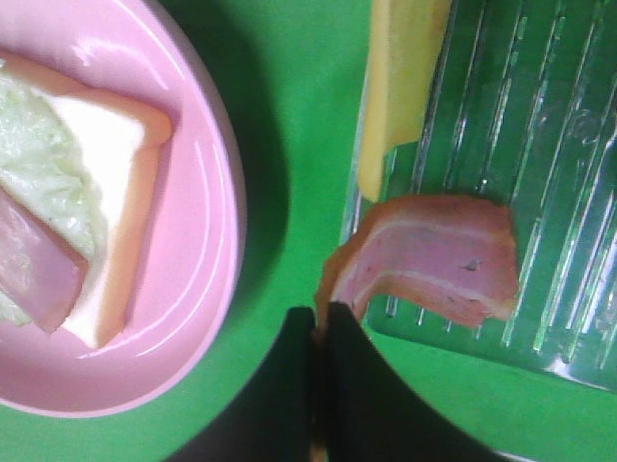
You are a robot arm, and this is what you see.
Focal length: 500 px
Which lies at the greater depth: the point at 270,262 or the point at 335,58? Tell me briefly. The point at 270,262 is deeper.
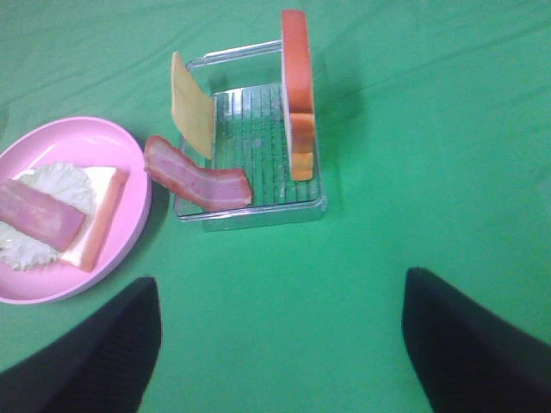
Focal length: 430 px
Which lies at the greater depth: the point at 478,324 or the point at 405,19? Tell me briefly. The point at 405,19 is deeper.
